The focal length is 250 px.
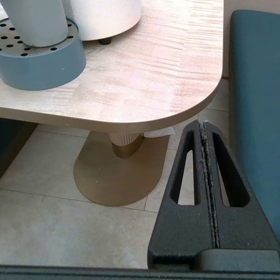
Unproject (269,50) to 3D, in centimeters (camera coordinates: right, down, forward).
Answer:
(54.2, -37.6, 98.1)

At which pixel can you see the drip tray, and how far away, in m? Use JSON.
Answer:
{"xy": [40, 65], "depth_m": 0.333}

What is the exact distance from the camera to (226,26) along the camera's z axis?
128.7cm

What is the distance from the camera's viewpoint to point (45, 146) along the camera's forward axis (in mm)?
1234

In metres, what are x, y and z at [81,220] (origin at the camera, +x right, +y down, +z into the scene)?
(-0.218, 0.306, 0.992)

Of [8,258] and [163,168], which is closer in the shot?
[8,258]

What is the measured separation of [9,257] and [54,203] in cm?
22.4

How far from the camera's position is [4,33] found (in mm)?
362

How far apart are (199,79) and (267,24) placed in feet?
3.40

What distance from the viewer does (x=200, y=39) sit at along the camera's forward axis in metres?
0.44

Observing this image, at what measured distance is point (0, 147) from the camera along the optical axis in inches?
42.40

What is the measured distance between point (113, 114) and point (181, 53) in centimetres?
17.5

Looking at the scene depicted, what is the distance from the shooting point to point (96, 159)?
1155 mm

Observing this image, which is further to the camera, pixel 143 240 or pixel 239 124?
pixel 143 240

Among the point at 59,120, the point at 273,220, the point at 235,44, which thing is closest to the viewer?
the point at 59,120

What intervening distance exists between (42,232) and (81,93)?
0.79 m

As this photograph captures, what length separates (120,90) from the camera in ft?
1.16

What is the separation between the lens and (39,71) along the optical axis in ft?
1.11
